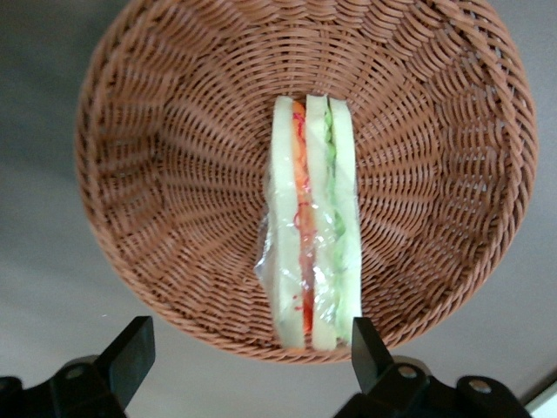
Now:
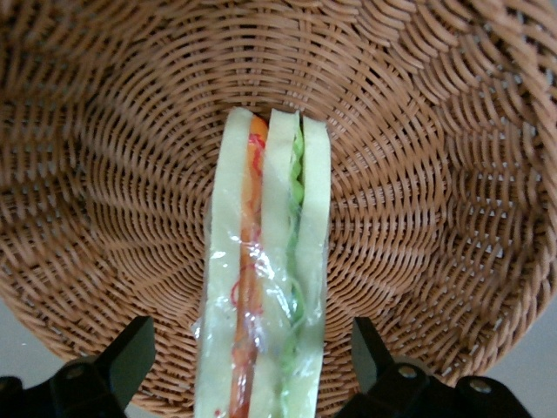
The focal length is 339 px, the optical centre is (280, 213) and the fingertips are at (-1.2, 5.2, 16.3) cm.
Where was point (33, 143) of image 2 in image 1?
[130, 137]
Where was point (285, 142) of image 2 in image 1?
[319, 116]
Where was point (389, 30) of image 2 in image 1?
[385, 31]
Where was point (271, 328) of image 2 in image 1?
[324, 240]
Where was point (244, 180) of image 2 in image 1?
[293, 145]
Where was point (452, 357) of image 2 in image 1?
[457, 275]
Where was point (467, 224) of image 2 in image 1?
[458, 170]
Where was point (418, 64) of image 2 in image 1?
[408, 53]
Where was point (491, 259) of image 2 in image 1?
[478, 193]
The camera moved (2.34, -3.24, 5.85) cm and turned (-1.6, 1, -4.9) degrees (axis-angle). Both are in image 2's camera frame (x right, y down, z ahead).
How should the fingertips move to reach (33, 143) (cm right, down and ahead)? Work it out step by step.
Same point in image 1: (130, 137)
Lens distortion: small
With the camera's turn undone = (130, 137) rotated by (1.6, -1, 4.9) degrees = (129, 113)
Parallax in x = 129 − 33 = 96 px
Pixels from centre = 129 − 280 = -151 px
Depth = (focal length × move right − pixels from centre × move ahead) ÷ parallax = (339 × 2.34 − (-151) × 5.85) ÷ 96 = (793.26 − (-883.35)) ÷ 96 = 1676.61 ÷ 96 = 17.5 cm
Right of the camera ≈ -12.9 cm
Down from the camera ≈ -3.7 cm
From the fingertips = (right, down, depth) − fingertips = (-12.9, -3.7, 17.5) − (-1.2, 5.2, 16.3) = (-11.7, -8.9, 1.2) cm
Would the fingertips close on that exact spot? no
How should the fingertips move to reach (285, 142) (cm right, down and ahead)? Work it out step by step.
Same point in image 1: (319, 116)
Lens distortion: small
With the camera's turn undone = (319, 116) rotated by (1.6, -1, 4.9) degrees = (322, 109)
Parallax in x = 322 − 285 = 37 px
Pixels from centre = 322 − 280 = 42 px
Depth = (focal length × move right − pixels from centre × move ahead) ÷ parallax = (339 × 2.34 − 42 × 5.85) ÷ 37 = (793.26 − 245.7) ÷ 37 = 547.56 ÷ 37 = 14.8 cm
Right of the camera = (x − centre x) × depth ÷ focal length = (285 − 280) × 14.8 ÷ 339 = 0.2 cm
Down from the camera = (y − centre y) × depth ÷ focal length = (142 − 213) × 14.8 ÷ 339 = -3.1 cm
From the fingertips = (right, down, depth) − fingertips = (0.2, -3.1, 14.8) − (-1.2, 5.2, 16.3) = (1.4, -8.3, -1.5) cm
Would the fingertips close on that exact spot? no
